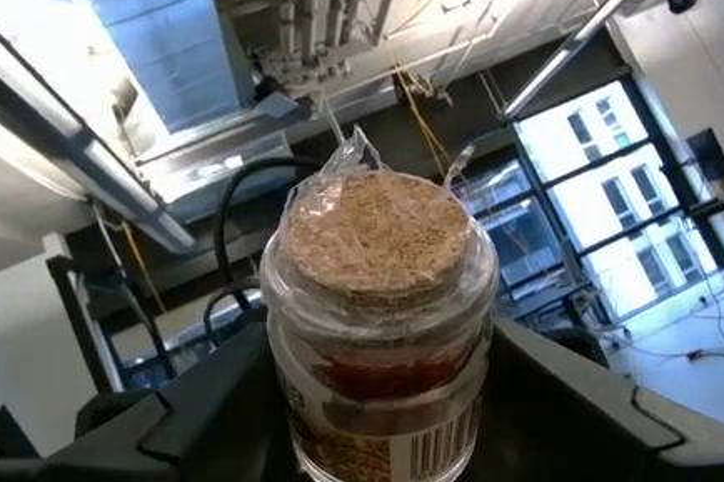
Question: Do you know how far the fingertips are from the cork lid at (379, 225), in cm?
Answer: 3.5 cm, roughly.

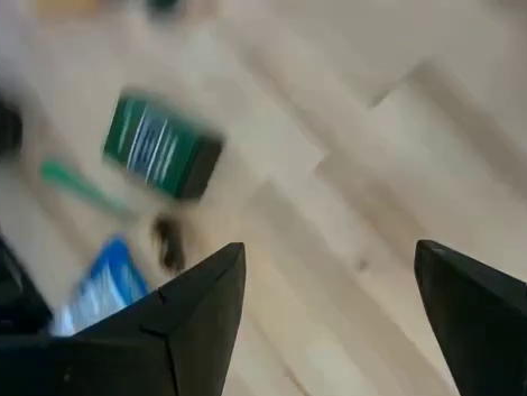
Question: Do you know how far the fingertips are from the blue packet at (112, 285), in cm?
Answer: 26.8 cm, roughly.

